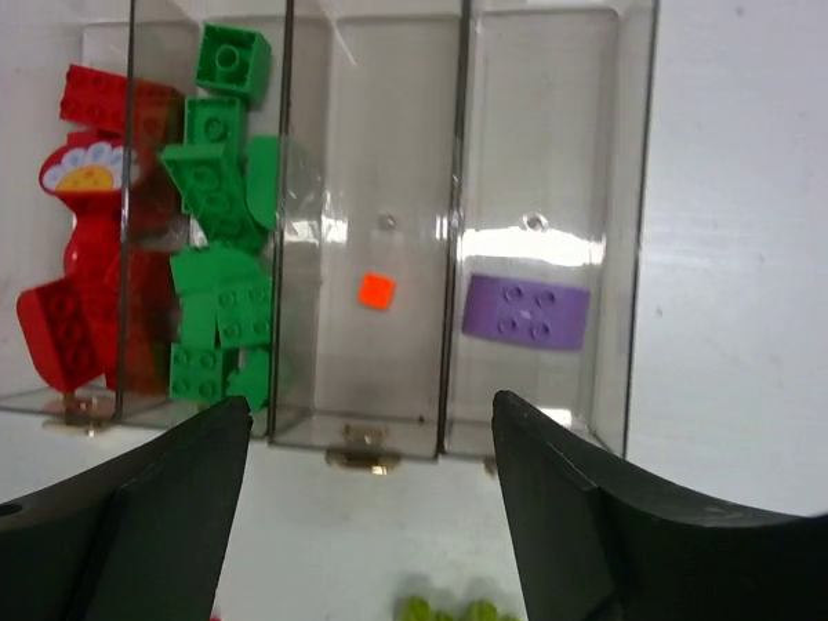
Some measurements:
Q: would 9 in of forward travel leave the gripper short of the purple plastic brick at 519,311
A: No.
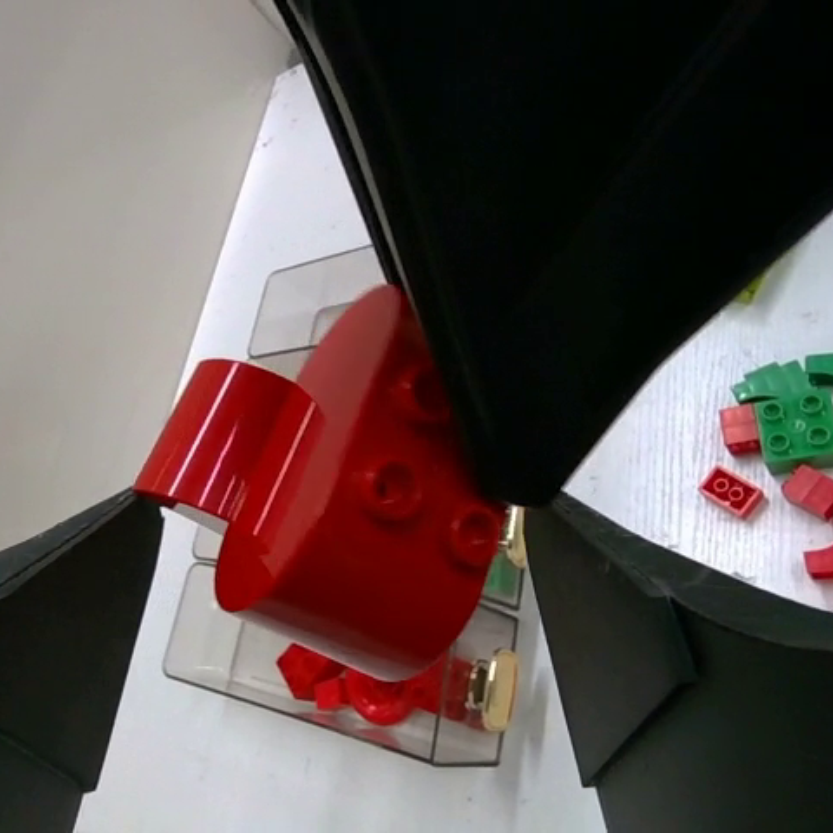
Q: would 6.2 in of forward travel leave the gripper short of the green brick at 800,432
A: No.
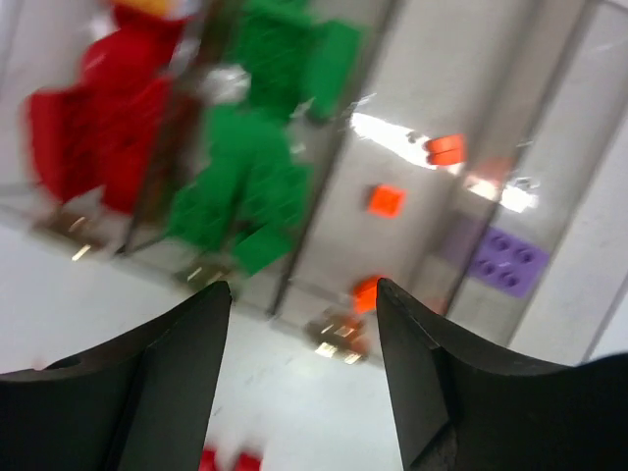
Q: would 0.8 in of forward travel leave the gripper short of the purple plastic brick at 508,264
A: Yes.
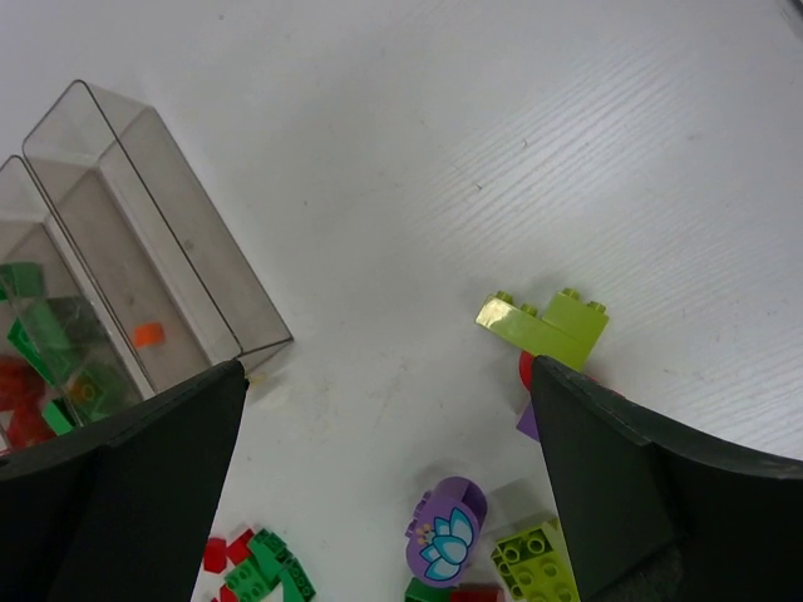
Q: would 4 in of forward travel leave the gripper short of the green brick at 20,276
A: Yes.
